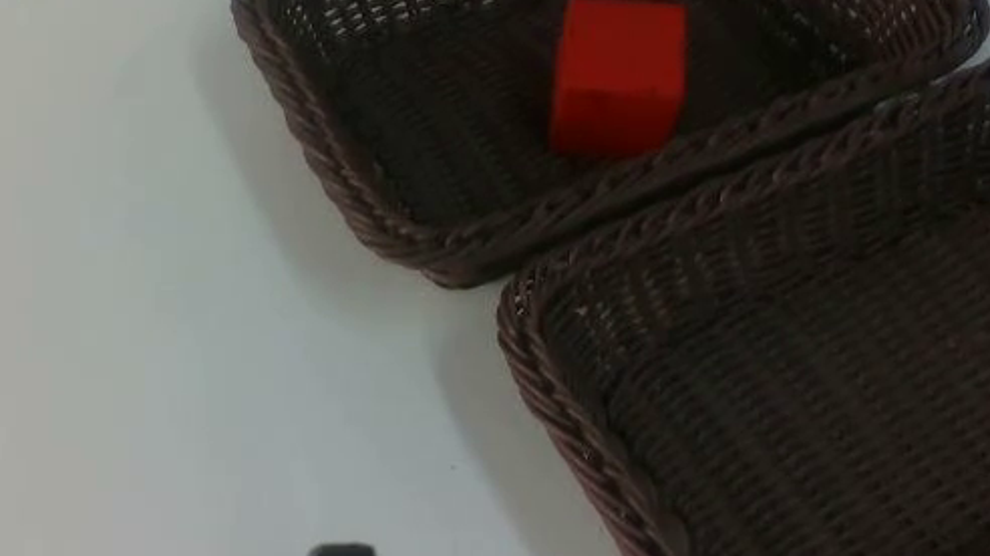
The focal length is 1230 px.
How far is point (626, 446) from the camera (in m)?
0.47
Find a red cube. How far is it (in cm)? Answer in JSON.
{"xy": [618, 69], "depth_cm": 51.1}
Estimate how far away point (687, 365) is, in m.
0.49
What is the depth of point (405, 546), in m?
0.47
